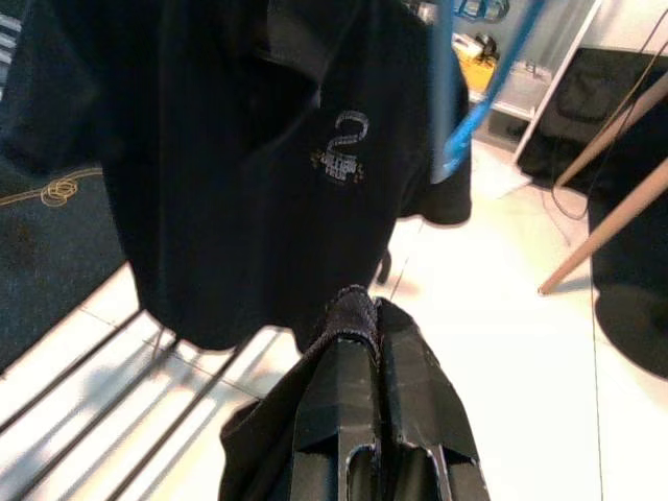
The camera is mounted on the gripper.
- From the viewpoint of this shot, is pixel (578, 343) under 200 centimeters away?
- Yes
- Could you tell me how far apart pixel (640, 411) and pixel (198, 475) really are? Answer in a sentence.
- The vector from pixel (640, 411) to pixel (198, 475) has a length of 95.4 centimeters.
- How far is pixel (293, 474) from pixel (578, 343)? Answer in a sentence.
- The vector from pixel (293, 474) to pixel (578, 343) has a length of 118.3 centimeters.
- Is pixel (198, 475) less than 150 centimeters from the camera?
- Yes
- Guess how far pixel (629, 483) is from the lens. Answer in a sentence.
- The distance between the camera and pixel (629, 483) comes out to 85.3 centimeters.
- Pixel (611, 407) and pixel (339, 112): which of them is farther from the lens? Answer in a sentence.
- Between pixel (339, 112) and pixel (611, 407), the one that lies farther from the camera is pixel (611, 407).
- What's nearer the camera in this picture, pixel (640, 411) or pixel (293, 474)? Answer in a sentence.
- Of pixel (293, 474) and pixel (640, 411), the one nearer the lens is pixel (293, 474).
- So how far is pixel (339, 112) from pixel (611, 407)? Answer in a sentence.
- The segment joining pixel (339, 112) and pixel (611, 407) has a length of 96.0 centimeters.
